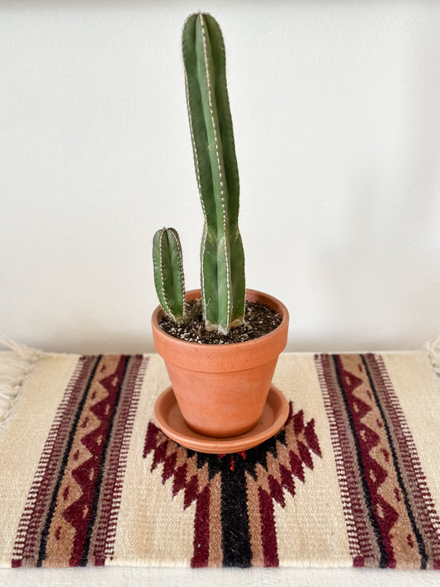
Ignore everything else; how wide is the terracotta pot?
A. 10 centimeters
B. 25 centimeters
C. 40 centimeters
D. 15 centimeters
D

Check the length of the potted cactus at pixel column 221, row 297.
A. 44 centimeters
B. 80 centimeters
A

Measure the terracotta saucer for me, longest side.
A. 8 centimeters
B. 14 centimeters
B

